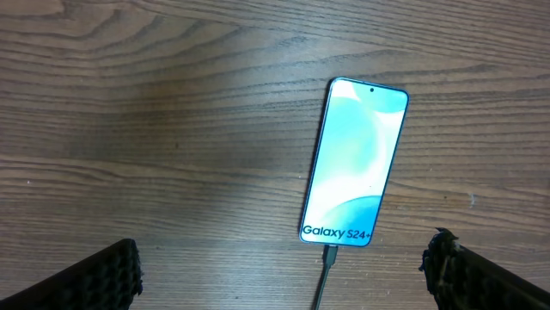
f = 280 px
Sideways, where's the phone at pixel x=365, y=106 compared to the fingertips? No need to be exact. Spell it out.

Right by eight centimetres

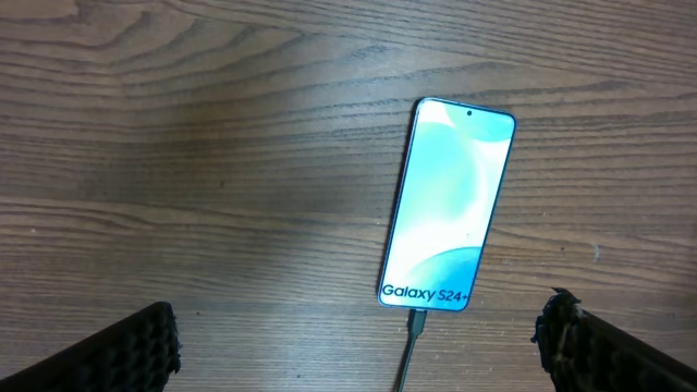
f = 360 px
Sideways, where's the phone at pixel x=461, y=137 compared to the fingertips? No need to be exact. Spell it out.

Right by eight centimetres

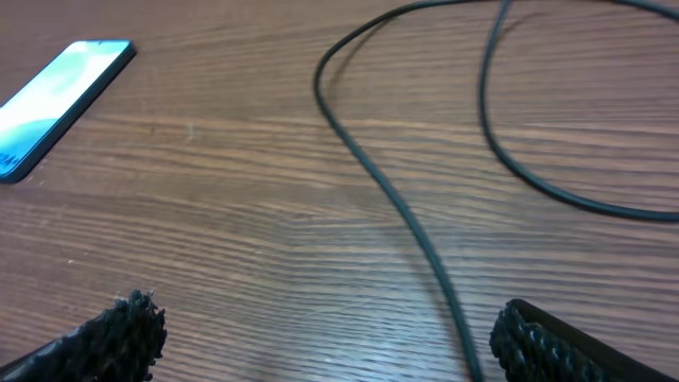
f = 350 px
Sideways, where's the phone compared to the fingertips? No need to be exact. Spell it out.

Left by twenty-four centimetres

